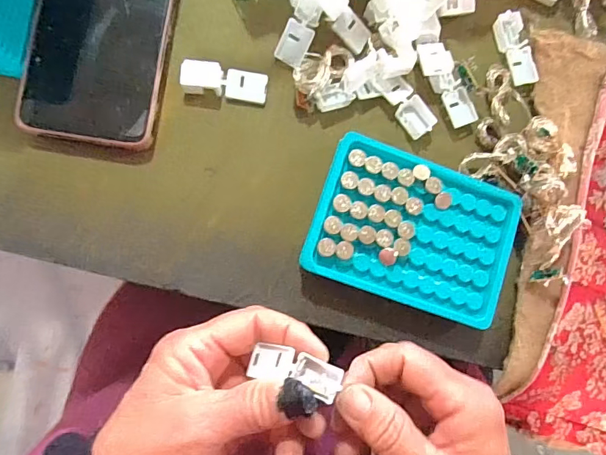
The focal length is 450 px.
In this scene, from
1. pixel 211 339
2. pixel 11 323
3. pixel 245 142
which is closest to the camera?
pixel 211 339

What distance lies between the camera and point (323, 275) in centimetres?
28.0

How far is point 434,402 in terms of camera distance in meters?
0.221

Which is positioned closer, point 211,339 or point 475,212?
point 211,339

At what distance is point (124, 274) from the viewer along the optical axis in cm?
29.2

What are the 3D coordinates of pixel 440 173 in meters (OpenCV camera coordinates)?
(0.094, -0.036, 0.296)

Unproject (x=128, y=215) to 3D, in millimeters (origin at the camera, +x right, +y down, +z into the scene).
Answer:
(-110, -7, 301)

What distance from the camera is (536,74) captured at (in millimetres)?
327

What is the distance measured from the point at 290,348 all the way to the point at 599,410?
24.3 cm

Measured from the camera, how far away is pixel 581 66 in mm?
328

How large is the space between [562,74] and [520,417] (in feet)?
0.856

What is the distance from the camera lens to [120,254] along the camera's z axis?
0.294 m

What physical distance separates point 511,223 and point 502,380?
0.108m

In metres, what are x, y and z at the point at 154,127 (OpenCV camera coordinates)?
(-0.094, -0.064, 0.305)

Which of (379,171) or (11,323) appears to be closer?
(379,171)

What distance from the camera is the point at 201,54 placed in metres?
0.321

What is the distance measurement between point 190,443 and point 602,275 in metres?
0.295

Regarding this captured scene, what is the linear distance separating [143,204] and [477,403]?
0.234m

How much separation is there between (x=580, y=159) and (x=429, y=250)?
14.2cm

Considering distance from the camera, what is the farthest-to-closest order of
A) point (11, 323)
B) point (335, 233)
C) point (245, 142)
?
point (11, 323) → point (245, 142) → point (335, 233)

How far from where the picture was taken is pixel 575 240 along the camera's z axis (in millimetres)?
302

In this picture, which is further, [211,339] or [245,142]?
[245,142]

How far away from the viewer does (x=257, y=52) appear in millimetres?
324
